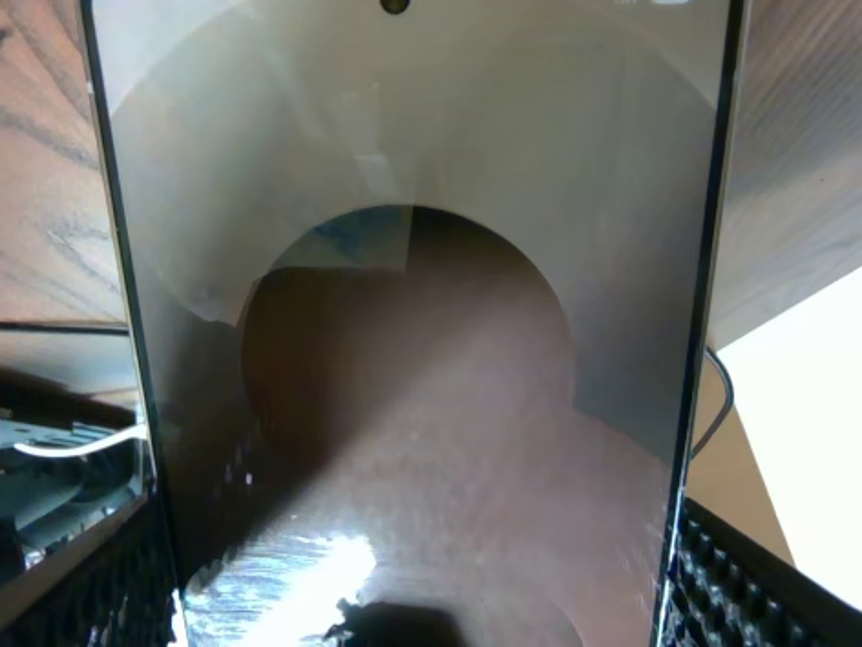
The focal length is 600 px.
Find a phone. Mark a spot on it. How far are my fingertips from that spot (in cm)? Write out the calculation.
Where the fingertips would meet: at (424, 529), depth: about 9.5 cm
Phone: at (415, 163), depth: about 7.1 cm
Ahead = object depth - fingertip depth = 7.1 - 9.5 = -2.4 cm
Right of the fingertips: about -0.1 cm
Down from the fingertips: about -5.2 cm
Total distance = sqrt(ahead^2 + right^2 + down^2) = sqrt((-2.4)^2 + (-0.1)^2 + (-5.2)^2) = 5.7 cm
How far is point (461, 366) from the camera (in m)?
0.08
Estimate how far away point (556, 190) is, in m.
0.07
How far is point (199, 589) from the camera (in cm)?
8.6
